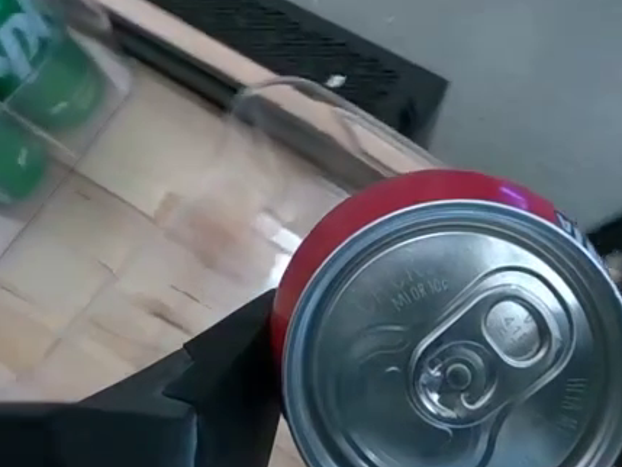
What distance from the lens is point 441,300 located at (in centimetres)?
7.6

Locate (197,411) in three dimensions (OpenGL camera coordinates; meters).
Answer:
(-0.015, -0.023, -0.064)

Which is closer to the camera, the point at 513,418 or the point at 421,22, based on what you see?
the point at 513,418

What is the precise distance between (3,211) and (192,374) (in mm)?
359

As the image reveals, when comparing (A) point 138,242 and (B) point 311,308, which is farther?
(A) point 138,242

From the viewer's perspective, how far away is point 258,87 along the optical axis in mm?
352

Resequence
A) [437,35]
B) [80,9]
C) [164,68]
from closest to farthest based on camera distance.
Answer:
[80,9], [164,68], [437,35]

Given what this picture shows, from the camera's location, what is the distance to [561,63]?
3.961 ft

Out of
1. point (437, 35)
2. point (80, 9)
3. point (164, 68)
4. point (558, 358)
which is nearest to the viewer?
point (558, 358)

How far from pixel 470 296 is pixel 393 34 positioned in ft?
4.417

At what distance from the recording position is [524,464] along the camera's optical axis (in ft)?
0.242

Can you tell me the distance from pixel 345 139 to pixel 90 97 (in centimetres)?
18.4

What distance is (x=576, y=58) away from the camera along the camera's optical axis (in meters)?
1.209

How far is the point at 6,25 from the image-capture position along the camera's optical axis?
0.920 ft

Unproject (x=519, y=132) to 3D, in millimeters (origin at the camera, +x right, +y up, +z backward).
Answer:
(548, 265, -1176)

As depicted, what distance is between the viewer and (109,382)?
327mm

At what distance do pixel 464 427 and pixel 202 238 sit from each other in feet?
0.949

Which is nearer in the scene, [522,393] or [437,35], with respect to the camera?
[522,393]

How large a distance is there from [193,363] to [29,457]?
3.4 cm

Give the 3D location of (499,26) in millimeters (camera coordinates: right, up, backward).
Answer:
(522, 574, -1245)

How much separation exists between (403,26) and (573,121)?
52.8 centimetres

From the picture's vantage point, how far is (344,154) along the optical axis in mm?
335

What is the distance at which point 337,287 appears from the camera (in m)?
0.079
